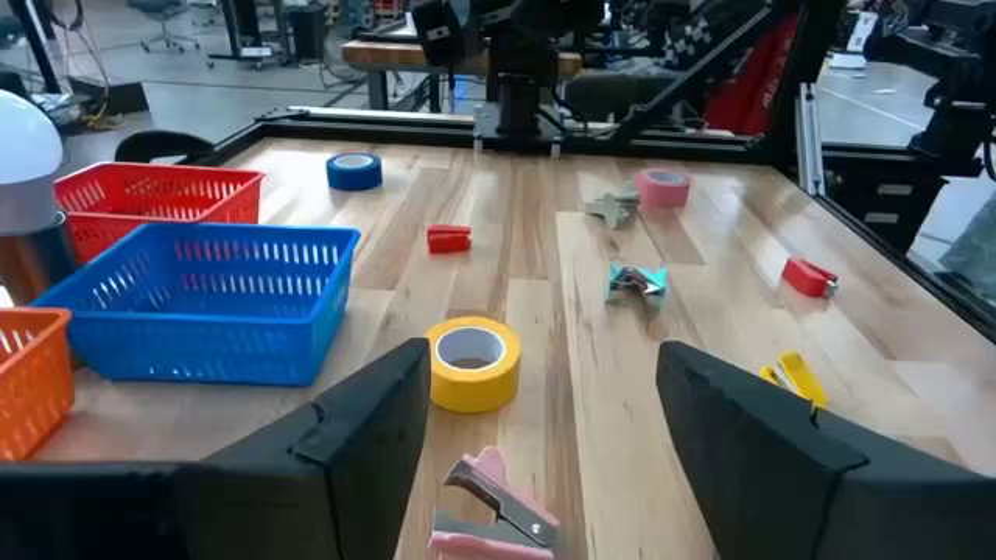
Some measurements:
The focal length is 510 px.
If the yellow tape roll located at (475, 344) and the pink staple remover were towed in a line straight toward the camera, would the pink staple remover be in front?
yes
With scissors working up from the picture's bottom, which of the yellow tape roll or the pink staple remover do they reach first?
the pink staple remover
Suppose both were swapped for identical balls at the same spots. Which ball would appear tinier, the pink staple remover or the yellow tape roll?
the yellow tape roll
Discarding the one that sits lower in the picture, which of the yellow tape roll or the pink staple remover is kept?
the yellow tape roll
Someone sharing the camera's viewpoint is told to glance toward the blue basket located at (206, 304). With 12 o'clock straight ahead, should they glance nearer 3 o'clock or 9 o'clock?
9 o'clock
